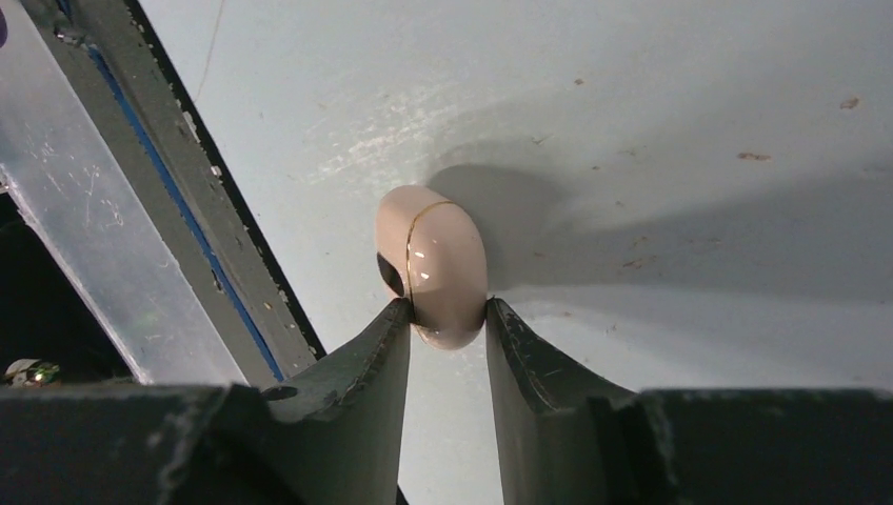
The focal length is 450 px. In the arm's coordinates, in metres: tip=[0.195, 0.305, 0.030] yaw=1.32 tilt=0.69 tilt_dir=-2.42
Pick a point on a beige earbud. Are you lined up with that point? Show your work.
Beige earbud: pixel (432, 258)
Going straight down, the gripper lands at: (448, 306)
Error right in the image ≈ 0.003 m
Error up in the image ≈ 0.025 m
Image right, in the arm's axes = (cos(yaw), sin(yaw)) = (cos(1.32), sin(1.32)) = (0.248, 0.969)
Image up, in the arm's axes = (-sin(yaw), cos(yaw)) = (-0.969, 0.248)
Move = error right × image right + error up × image up = 0.003 × (0.248, 0.969) + 0.025 × (-0.969, 0.248) = (-0.023, 0.009) m
Target = tip + move = (0.195, 0.305) + (-0.023, 0.009) = (0.172, 0.314) m
Distance to move = √((-0.023)² + 0.009²) = 0.025 m
Lined up (within 0.02 m)? 0.025 ≥ 0.02, so no
